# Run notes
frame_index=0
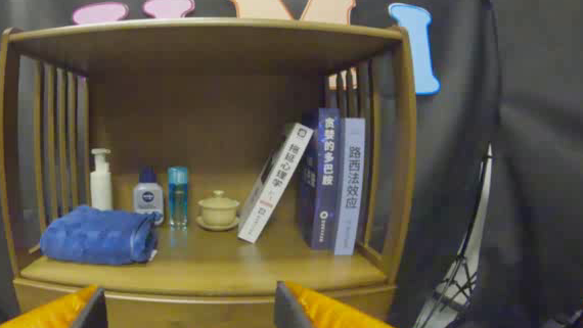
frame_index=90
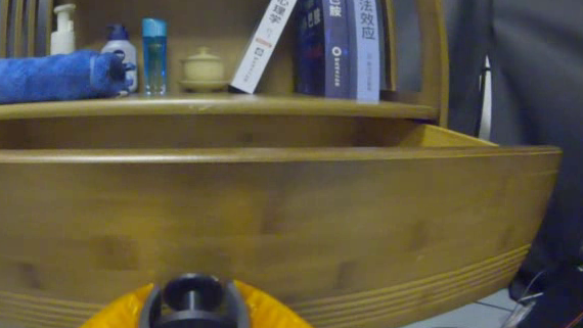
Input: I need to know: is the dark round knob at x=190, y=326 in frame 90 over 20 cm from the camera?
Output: nope
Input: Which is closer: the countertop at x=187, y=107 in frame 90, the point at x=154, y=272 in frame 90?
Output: The point at x=154, y=272 in frame 90, it seems.
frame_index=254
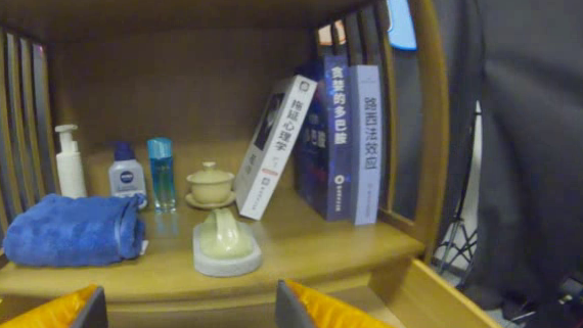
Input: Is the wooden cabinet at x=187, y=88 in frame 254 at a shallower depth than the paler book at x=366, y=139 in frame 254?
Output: nope
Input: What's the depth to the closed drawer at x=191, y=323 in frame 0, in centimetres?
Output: It's 37.8 cm away.
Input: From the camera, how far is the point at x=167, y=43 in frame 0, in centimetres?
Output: That's 42.1 cm.
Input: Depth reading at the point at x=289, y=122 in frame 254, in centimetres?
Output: That's 49.6 cm.
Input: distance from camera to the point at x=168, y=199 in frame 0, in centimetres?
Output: Roughly 68.8 cm from the viewpoint.
